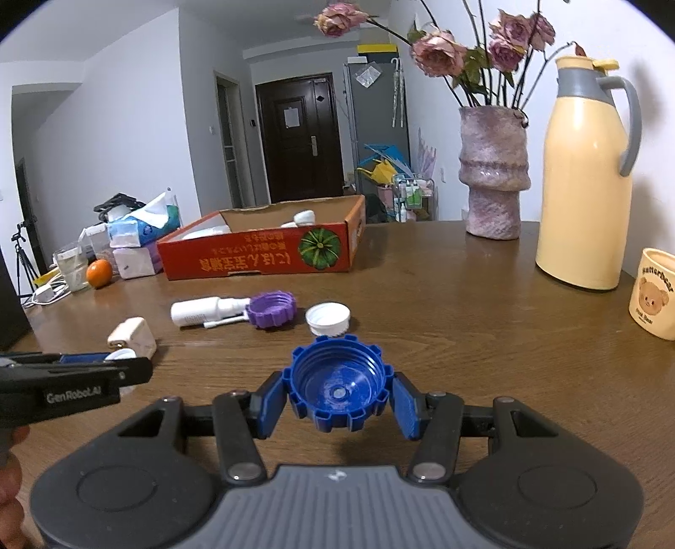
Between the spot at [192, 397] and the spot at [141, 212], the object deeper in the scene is the spot at [141, 212].
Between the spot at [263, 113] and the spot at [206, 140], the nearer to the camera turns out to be the spot at [206, 140].
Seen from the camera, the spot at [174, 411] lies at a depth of 0.077 meters.
